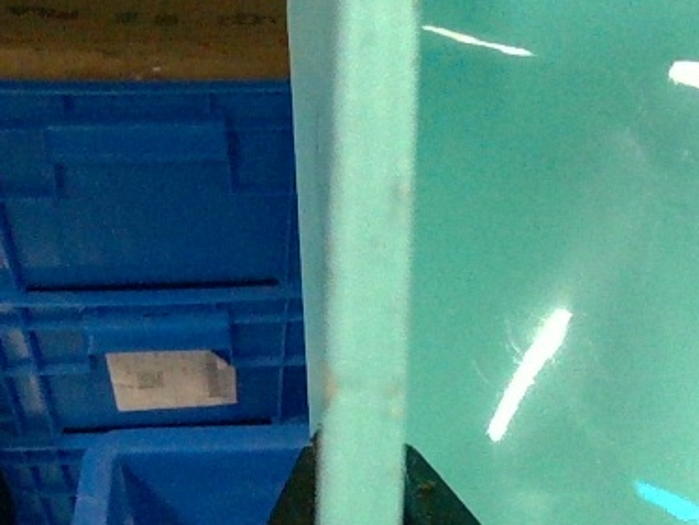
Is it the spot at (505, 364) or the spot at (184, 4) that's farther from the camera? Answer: The spot at (184, 4)
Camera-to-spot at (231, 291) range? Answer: About 53.3 cm
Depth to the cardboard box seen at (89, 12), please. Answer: About 52.5 cm
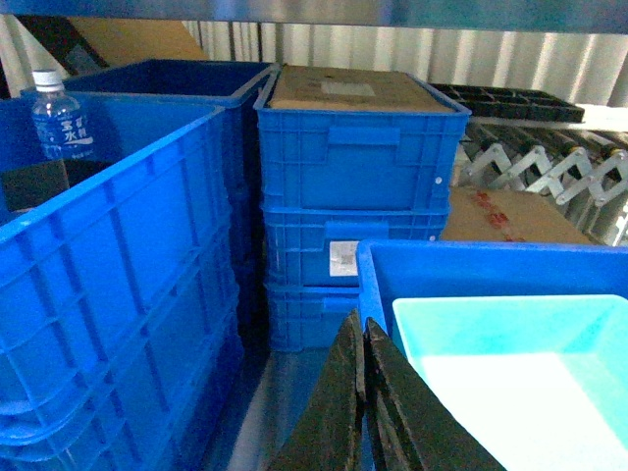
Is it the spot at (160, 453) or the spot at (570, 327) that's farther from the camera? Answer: The spot at (570, 327)
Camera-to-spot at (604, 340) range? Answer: About 55.1 cm
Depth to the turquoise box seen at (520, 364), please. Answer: About 55.8 cm
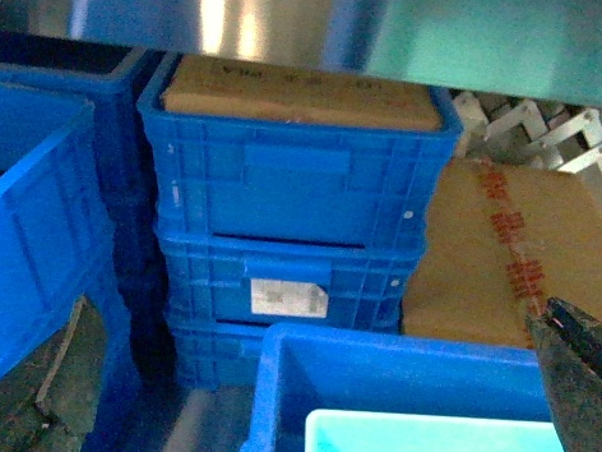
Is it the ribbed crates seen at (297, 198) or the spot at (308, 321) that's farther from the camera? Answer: The spot at (308, 321)
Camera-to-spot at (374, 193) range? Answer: About 55.1 cm
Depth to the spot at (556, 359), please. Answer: About 9.6 cm
